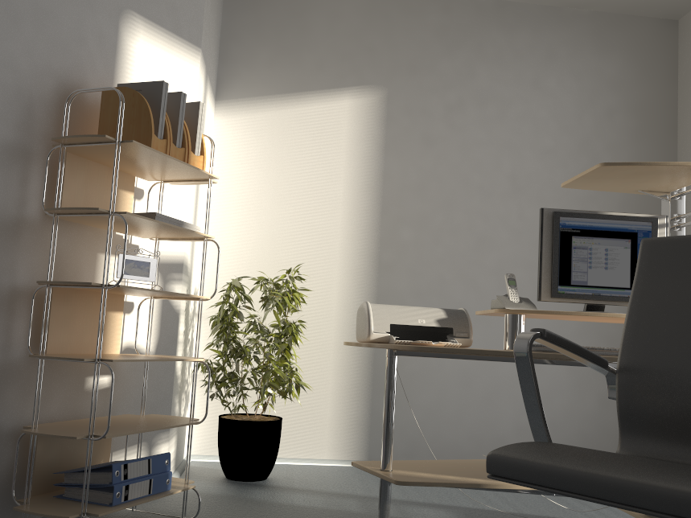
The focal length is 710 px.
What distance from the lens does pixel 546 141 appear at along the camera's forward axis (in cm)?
455

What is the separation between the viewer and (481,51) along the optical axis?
4.58 meters

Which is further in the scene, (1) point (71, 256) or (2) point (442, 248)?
(2) point (442, 248)

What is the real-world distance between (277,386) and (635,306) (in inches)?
82.8

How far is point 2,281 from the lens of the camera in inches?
97.8

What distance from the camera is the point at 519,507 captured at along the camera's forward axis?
3326 millimetres

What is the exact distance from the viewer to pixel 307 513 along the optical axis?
3.02m

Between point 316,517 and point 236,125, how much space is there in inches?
95.3

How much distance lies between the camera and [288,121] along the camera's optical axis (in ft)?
14.5

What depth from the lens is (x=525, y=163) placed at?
178 inches

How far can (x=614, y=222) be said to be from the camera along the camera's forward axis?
9.28 feet

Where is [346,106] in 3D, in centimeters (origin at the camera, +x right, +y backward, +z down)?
(1, -445, -95)

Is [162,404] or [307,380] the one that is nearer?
[162,404]

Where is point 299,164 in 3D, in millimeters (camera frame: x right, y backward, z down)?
(-280, -4387, -579)

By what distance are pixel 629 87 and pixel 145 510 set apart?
3.85 meters

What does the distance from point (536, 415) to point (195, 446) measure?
3.00 meters

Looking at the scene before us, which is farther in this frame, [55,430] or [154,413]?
[154,413]

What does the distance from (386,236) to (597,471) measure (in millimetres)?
3209

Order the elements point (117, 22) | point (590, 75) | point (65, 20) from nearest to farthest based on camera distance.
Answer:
point (65, 20) → point (117, 22) → point (590, 75)

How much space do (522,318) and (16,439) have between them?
6.18ft

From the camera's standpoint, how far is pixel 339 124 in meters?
4.44

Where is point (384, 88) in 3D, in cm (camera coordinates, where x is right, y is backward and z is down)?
(24, -449, -107)

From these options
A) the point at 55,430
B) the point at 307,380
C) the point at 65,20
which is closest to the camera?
the point at 55,430
